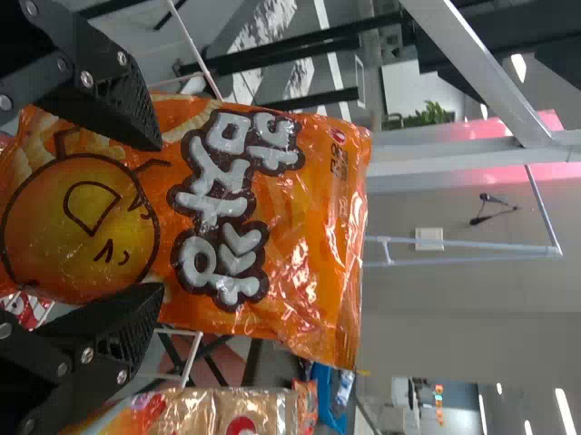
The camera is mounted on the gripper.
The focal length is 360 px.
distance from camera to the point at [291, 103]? 1.79 m
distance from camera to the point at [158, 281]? 0.18 m
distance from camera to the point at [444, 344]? 1.53 m
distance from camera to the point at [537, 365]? 1.48 m
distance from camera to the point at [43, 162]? 0.19 m
